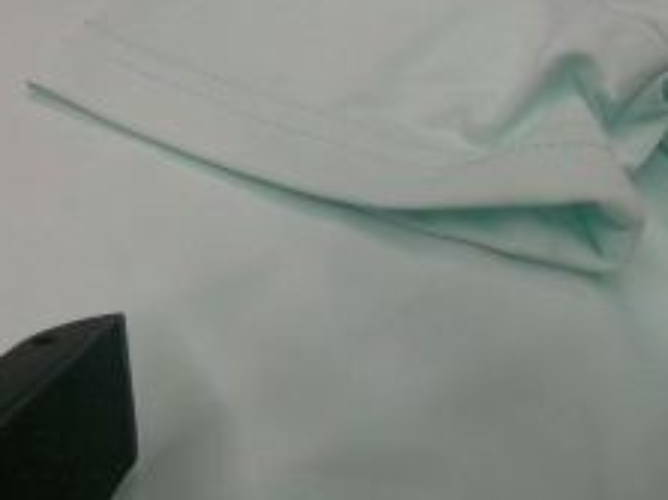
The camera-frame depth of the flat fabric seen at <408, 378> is 3 in.
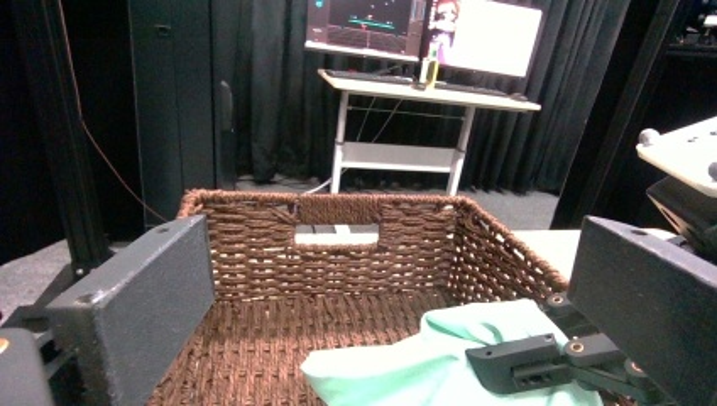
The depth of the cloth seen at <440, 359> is 7 in.
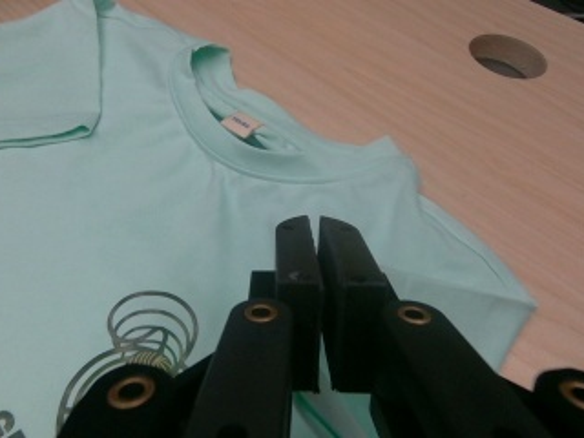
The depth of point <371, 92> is 9 in.
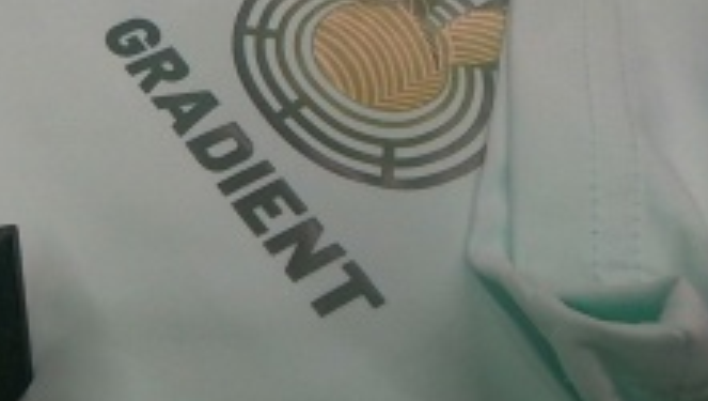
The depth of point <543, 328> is 3 in.
